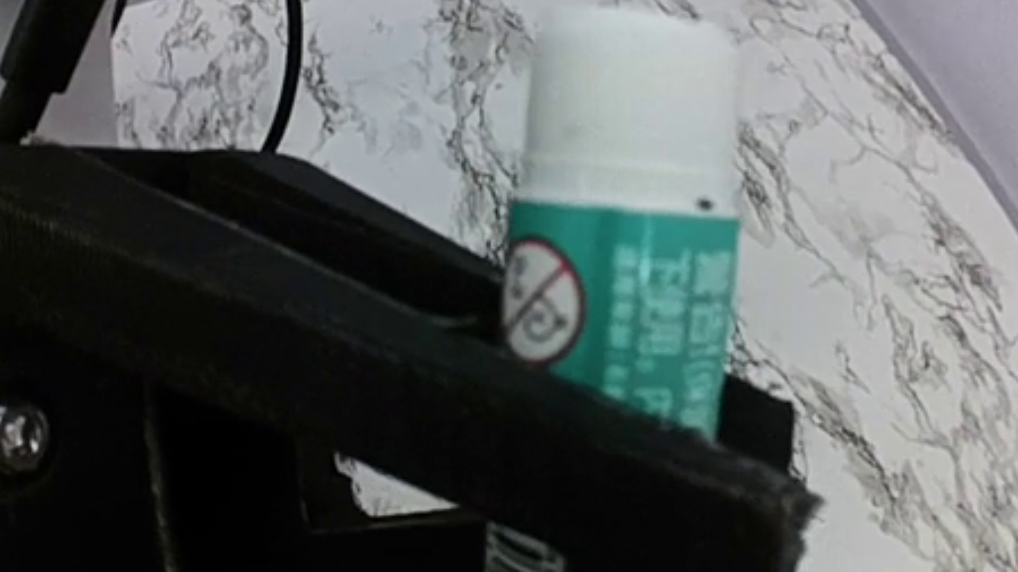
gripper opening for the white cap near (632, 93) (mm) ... 16
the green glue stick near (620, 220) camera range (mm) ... 56
